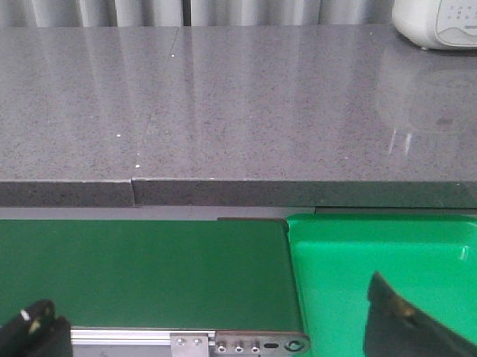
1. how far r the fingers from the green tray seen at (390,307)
1.7 in
